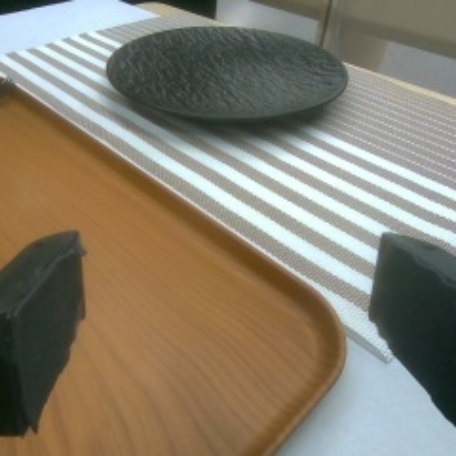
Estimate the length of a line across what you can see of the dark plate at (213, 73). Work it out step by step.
Real span: about 20.4 cm
Opposite edges: (107, 68), (346, 79)
Apparent span = sqrt((346 - 107)^2 + (79 - 68)^2) = 239 px
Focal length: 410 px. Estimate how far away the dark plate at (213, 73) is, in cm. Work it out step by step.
Distance from the camera = focal length * real span / apparent span = 410 * 20.4 / 239 = 35.0 cm
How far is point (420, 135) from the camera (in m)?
0.324
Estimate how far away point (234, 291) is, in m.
0.200
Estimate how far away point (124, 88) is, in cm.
33.6
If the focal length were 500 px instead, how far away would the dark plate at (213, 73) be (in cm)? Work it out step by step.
Distance from the camera = focal length * real span / apparent span = 500 * 20.4 / 239 = 42.7 cm
